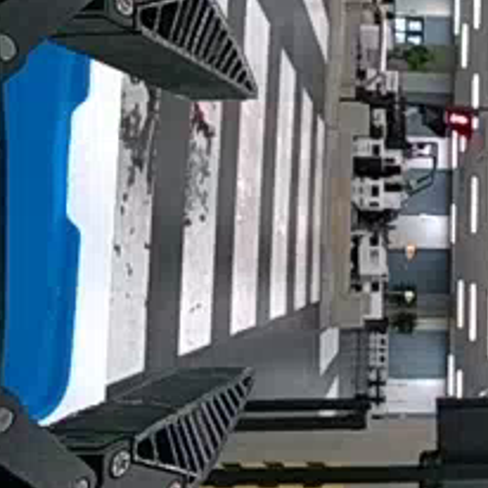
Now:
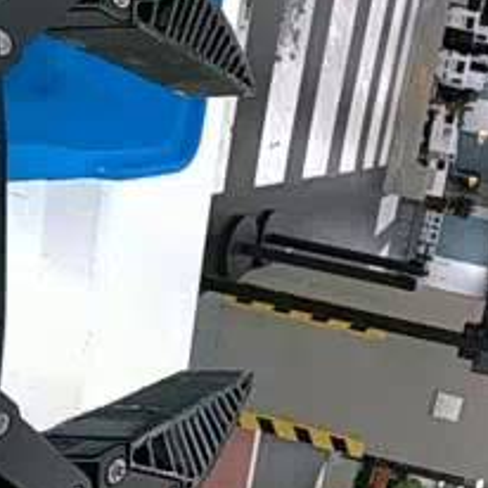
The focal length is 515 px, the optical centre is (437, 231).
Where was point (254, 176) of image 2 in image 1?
[177, 345]
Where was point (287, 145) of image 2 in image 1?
[210, 305]
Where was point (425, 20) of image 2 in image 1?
[332, 155]
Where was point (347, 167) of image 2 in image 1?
[277, 311]
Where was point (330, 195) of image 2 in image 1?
[264, 344]
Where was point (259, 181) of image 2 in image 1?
[183, 348]
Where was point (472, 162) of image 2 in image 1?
[405, 277]
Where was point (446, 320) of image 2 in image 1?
[401, 455]
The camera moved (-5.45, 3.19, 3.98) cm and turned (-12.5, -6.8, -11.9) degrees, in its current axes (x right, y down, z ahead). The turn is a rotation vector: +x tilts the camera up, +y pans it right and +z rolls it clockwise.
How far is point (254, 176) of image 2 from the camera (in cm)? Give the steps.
Match in image 1: (177, 345)
Lens distortion: small
Without the rotation = (177, 345) rotated by (12.5, 6.8, 11.9) degrees = (247, 183)
Shift in x = 247 − 254 = -7 px, too small to triangulate
Depth by eye ≈ 235.6 cm
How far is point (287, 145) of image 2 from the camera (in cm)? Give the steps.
Match in image 1: (210, 305)
Lens distortion: small
Without the rotation = (210, 305) rotated by (12.5, 6.8, 11.9) degrees = (281, 152)
Shift in y = 152 − 145 = 7 px, too small to triangulate
Depth by eye ≈ 270.3 cm
